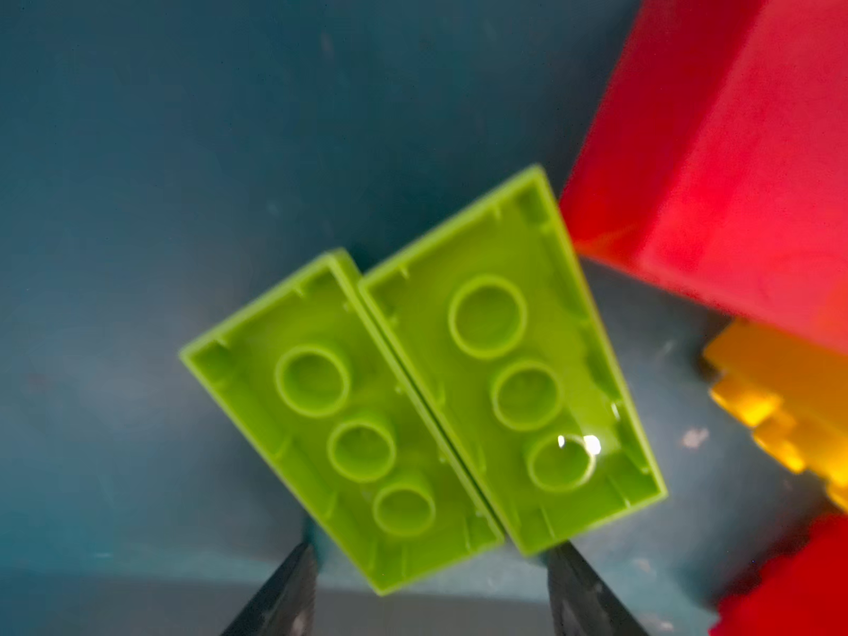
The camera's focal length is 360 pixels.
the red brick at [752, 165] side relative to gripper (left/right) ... Right.
